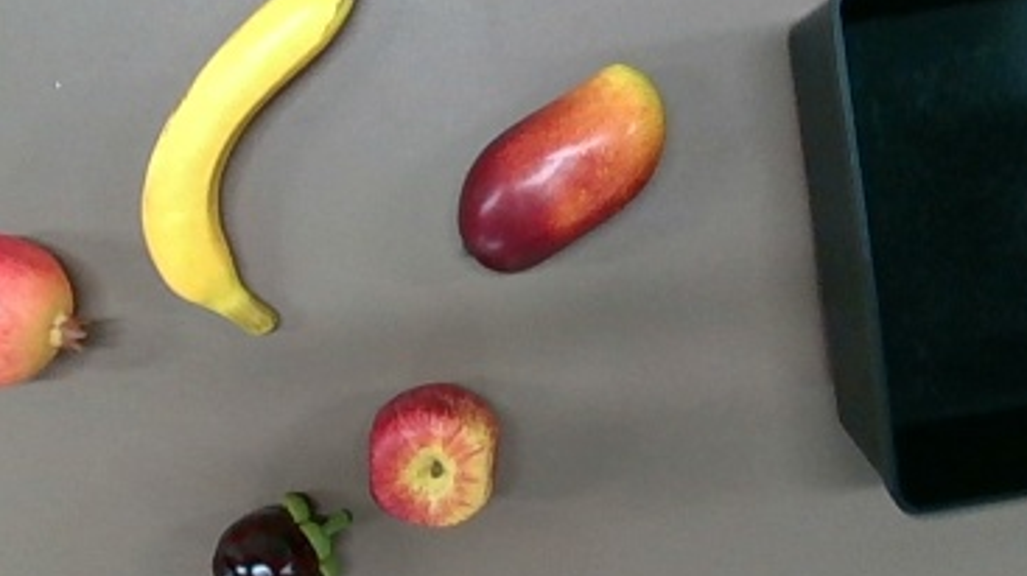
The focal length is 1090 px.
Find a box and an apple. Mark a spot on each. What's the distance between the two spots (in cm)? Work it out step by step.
Box: pixel (843, 258), depth ≈ 51.3 cm
Apple: pixel (435, 451), depth ≈ 53.3 cm
Offset in the image plane ≈ 21.5 cm
Depth offset = 53.3 − 51.3 = 2.0 cm
Distance = √(offset in the image plane² + depth offset²) = √(21.5² + 2.0²) = 21.6 cm
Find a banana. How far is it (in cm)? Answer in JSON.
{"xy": [191, 160], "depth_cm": 53.1}
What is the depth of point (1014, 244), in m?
0.573
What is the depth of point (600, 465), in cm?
60.0
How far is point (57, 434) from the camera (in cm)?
60.1
